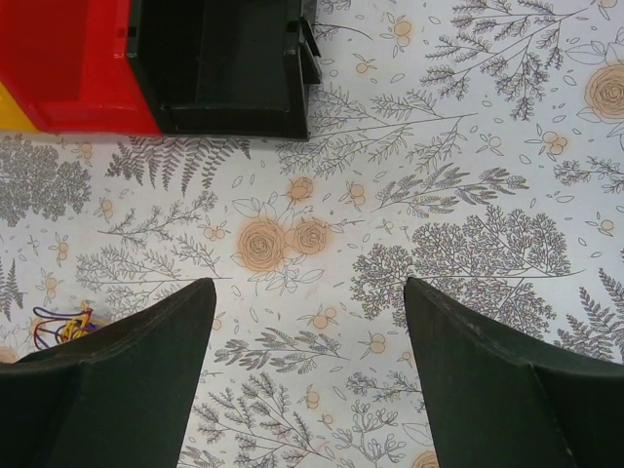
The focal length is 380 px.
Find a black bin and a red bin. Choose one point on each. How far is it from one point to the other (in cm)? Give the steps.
Black bin: pixel (221, 67), depth: about 32.2 cm
Red bin: pixel (65, 72), depth: about 33.1 cm
Difference across the image: about 13.9 cm
Depth difference = 33.1 - 32.2 = 0.9 cm
Total distance = sqrt(difference across the image^2 + depth difference^2) = sqrt(13.9^2 + 0.9^2) = 13.9 cm
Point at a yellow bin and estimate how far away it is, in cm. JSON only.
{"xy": [14, 119], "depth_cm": 32.7}
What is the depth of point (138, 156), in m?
0.341
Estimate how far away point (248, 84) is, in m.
0.317
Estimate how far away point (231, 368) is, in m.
0.317
